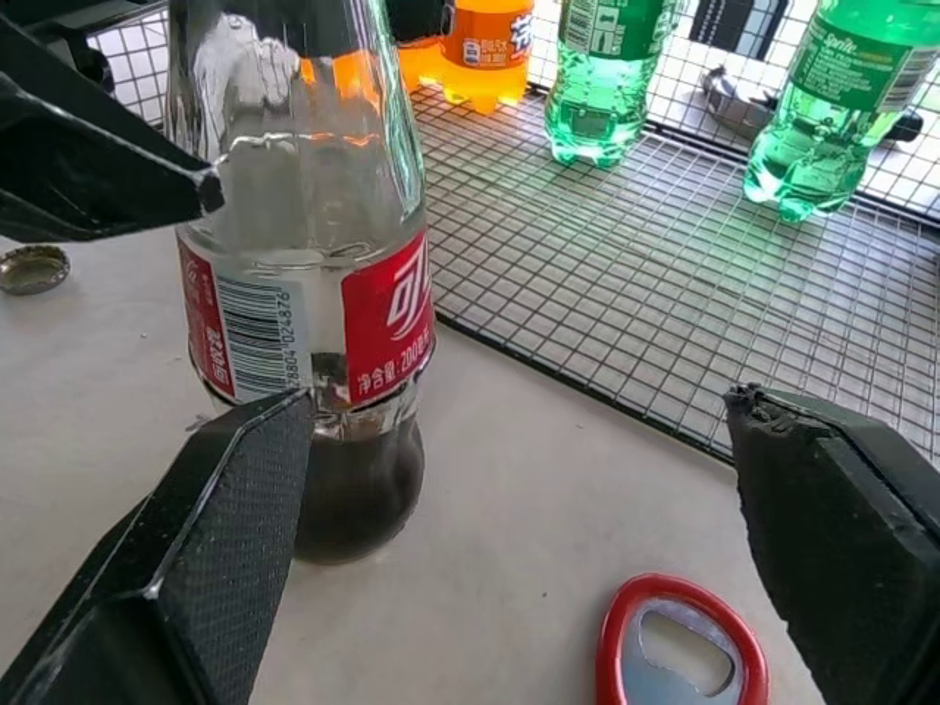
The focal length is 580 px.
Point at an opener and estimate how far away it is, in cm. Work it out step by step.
Pixel: (683, 663)
Edges: (599, 638), (754, 638)
Apparent size = 754 - 599 = 155 px
Real size ~ 4.4 cm
Depth = focal length * real size / apparent size = 580 * 4.4 / 155 = 16.5 cm
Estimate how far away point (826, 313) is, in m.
0.274
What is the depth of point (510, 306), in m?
0.261
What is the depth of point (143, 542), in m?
0.059
